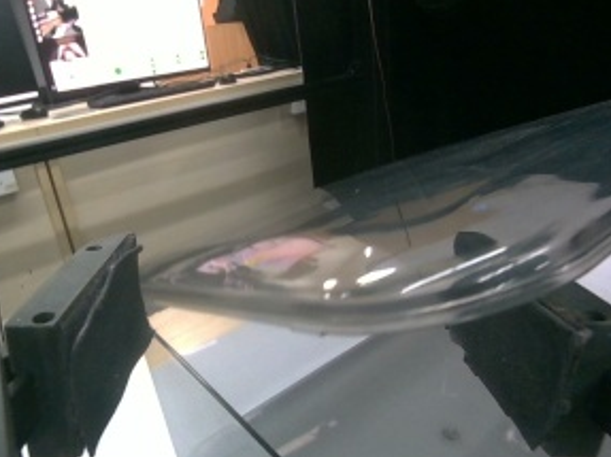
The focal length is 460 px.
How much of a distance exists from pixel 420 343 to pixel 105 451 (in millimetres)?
194

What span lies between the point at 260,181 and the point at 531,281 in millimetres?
1644

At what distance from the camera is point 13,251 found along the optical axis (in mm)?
1161

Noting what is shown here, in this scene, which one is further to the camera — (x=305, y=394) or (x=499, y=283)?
(x=305, y=394)

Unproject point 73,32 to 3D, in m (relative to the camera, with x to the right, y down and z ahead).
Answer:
(-0.750, -0.635, 1.418)

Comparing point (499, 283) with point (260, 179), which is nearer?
point (499, 283)

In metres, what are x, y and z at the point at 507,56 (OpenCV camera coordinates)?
(0.522, -0.450, 1.277)

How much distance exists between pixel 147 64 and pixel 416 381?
1612 millimetres

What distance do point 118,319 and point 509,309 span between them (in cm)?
6.9

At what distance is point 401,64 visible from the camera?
1414 millimetres

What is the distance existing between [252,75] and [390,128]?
673 millimetres

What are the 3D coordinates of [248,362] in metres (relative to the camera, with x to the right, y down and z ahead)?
(-0.037, 0.085, 0.290)

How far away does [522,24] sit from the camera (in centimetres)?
123.1

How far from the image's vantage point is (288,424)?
0.243m

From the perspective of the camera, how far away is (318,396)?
0.260m

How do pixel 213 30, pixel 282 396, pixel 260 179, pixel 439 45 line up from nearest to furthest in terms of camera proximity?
1. pixel 282 396
2. pixel 439 45
3. pixel 260 179
4. pixel 213 30

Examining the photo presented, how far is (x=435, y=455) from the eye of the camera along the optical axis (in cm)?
22.0

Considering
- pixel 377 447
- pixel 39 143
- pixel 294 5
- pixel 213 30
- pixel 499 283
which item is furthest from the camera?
pixel 213 30

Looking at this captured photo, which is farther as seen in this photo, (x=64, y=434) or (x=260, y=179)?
(x=260, y=179)

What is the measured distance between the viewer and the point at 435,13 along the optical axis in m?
1.368

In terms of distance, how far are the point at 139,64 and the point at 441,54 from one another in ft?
3.260

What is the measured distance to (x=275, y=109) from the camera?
1.656 meters

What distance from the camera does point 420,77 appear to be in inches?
57.94
